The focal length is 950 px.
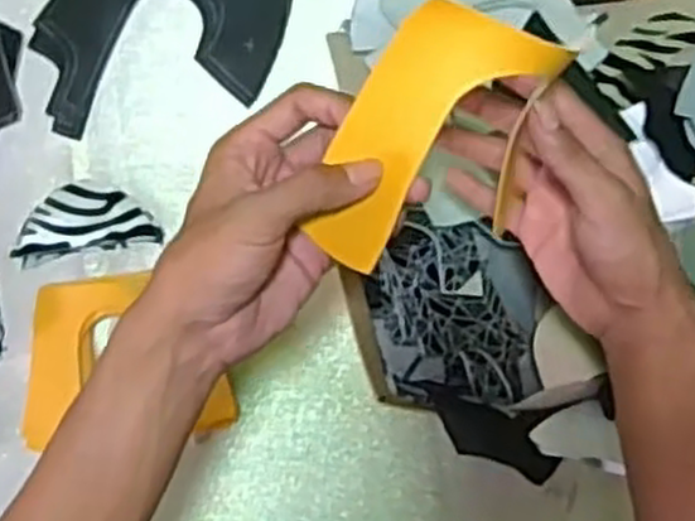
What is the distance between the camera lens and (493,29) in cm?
38.9

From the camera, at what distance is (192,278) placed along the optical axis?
412mm

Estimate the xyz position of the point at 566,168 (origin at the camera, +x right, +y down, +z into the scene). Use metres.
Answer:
(0.103, -0.043, 0.465)

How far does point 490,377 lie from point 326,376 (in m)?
0.140

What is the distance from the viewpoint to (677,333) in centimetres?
47.8

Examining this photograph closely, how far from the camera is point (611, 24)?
740 mm

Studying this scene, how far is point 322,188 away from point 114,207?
14.88 inches

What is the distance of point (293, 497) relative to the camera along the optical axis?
2.432 feet

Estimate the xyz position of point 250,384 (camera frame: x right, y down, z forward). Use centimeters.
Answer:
(-7.9, 9.9, 75.1)

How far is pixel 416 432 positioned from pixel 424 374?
0.218 ft

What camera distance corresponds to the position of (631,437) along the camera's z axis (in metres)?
0.493

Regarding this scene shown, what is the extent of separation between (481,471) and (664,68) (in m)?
0.325

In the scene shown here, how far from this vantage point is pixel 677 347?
1.567ft

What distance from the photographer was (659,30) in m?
0.728

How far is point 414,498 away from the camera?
745mm

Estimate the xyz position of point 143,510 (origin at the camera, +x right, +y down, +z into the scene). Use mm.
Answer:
(-94, 115, 424)
